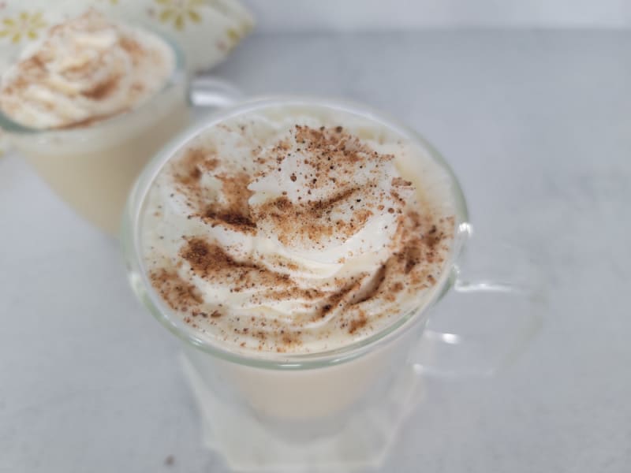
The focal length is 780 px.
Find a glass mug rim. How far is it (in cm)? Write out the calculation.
Position in the image: (284, 358)
Endpoints: (121, 242), (466, 237)
Apparent size = √((466 − 121)² + (242 − 237)²) = 345 px
Physical size ≈ 8.5 cm
Depth = focal length × physical size / apparent size = 780 × 8.5 / 345 = 19.2 cm
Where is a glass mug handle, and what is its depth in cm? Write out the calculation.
Position in the image: (483, 314)
Endpoints: (441, 375), (526, 251)
Apparent size = √((526 − 441)² + (375 − 251)²) = 150 px
Physical size ≈ 4.7 cm
Depth = focal length × physical size / apparent size = 780 × 4.7 / 150 = 24.4 cm
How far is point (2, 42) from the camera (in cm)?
30.0
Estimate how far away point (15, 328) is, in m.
0.267
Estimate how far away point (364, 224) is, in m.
0.187
